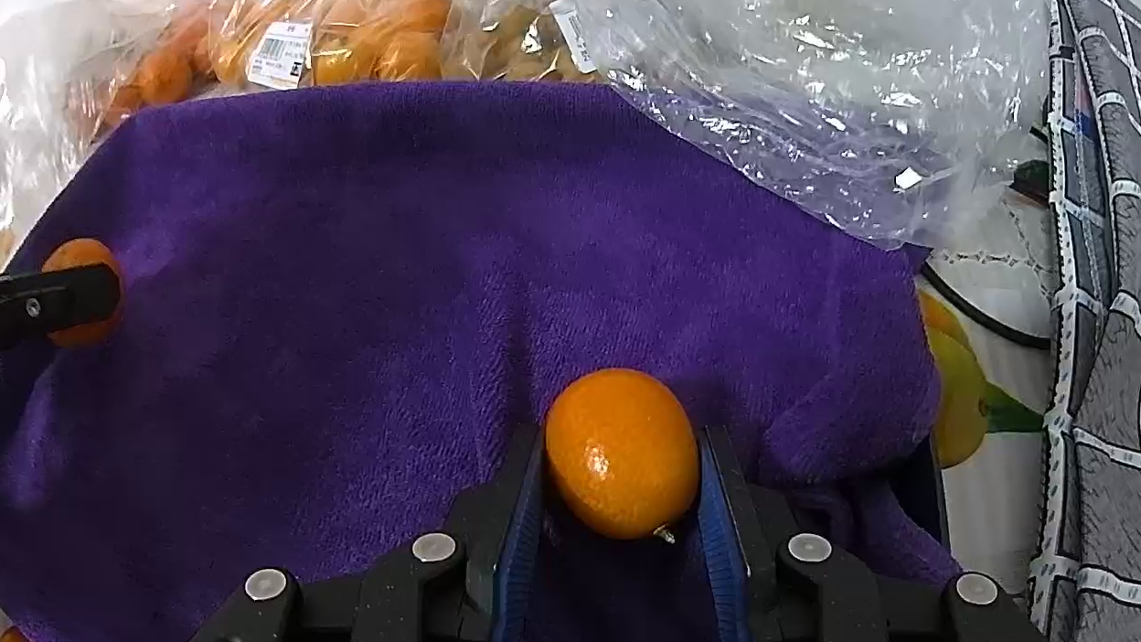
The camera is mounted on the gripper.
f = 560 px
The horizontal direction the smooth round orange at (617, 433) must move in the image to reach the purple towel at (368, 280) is left.
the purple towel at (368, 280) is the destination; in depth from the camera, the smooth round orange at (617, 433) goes farther
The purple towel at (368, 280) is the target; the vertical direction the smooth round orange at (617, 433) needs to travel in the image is up.
